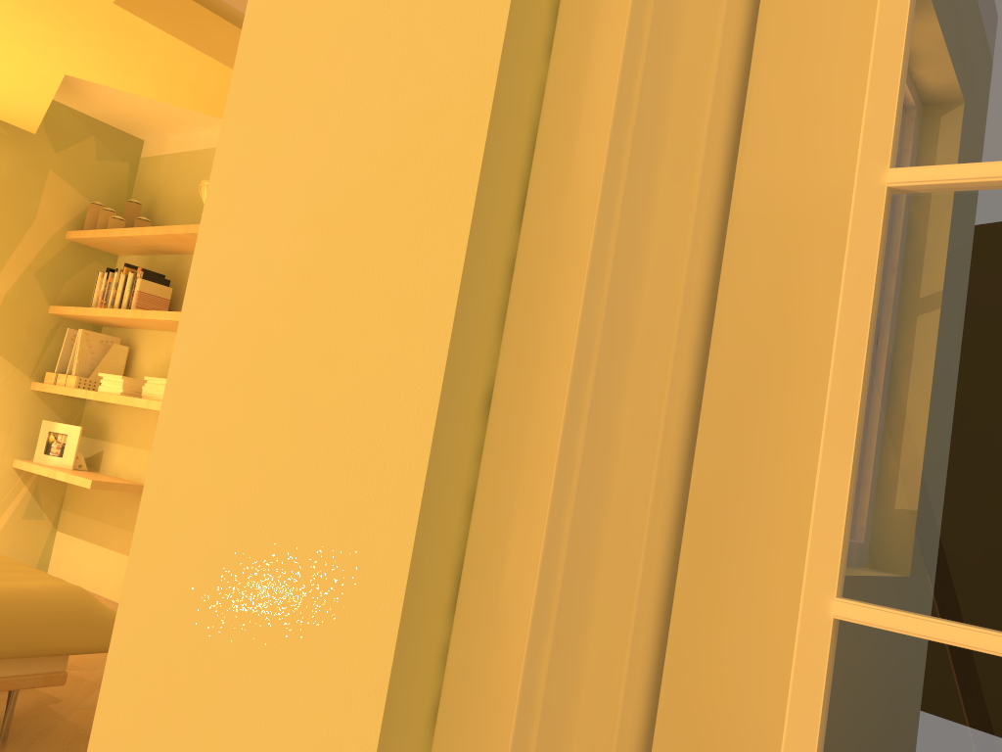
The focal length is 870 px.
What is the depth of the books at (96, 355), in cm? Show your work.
Endpoints: (68, 366), (123, 366)
Real size ≈ 28.1 cm
Size in pixels = 123 - 68 = 55 px
Distance from the camera = focal length · real size / size in pixels = 870 · 28.1 / 55 = 444.5 cm
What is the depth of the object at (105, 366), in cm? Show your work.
Endpoints: (67, 386), (127, 346)
Real size ≈ 36.5 cm
Size in pixels = √((127 - 67)² + (386 - 346)²) = 72 px
Distance from the camera = focal length · real size / size in pixels = 870 · 36.5 / 72 = 441.0 cm
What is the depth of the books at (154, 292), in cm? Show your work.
Endpoints: (133, 293), (170, 300)
Real size ≈ 18.3 cm
Size in pixels = √((170 - 133)² + (300 - 293)²) = 38 px
Distance from the camera = focal length · real size / size in pixels = 870 · 18.3 / 38 = 419.0 cm
